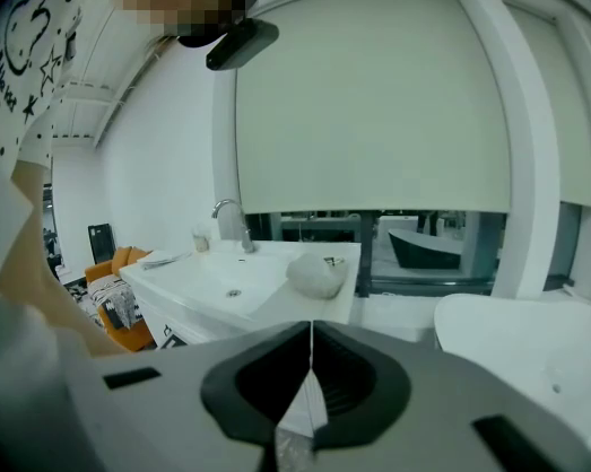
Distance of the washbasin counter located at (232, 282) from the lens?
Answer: roughly 77.9 cm
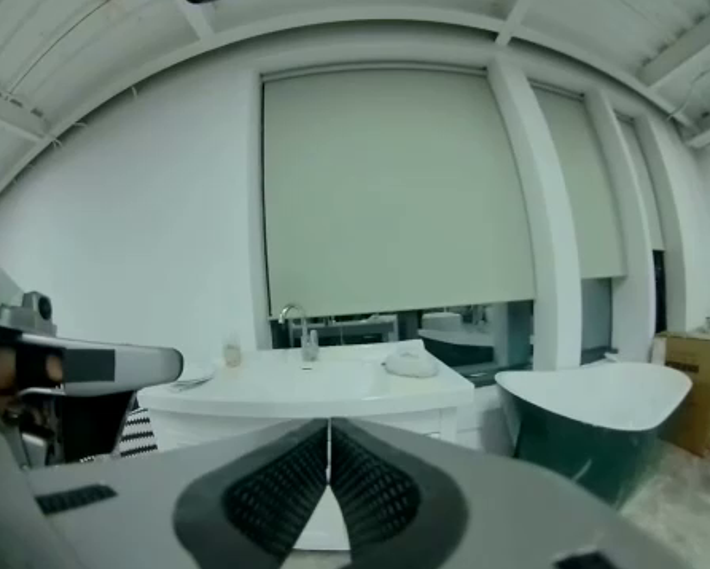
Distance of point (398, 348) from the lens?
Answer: roughly 102.5 cm
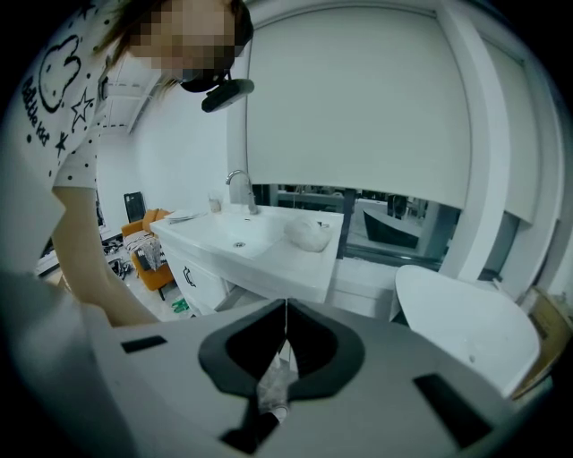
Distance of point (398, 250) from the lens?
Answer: roughly 101.3 cm
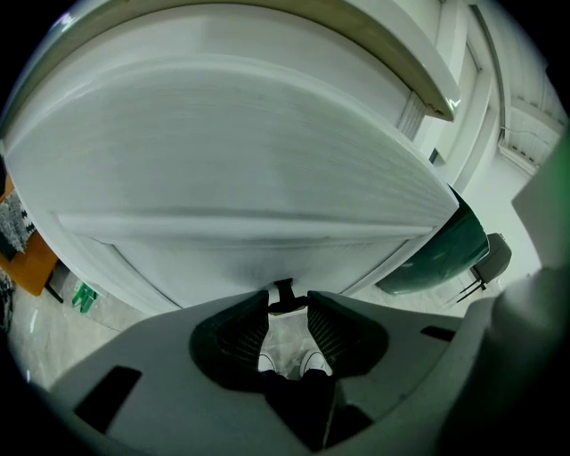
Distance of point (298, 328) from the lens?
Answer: roughly 49.4 cm
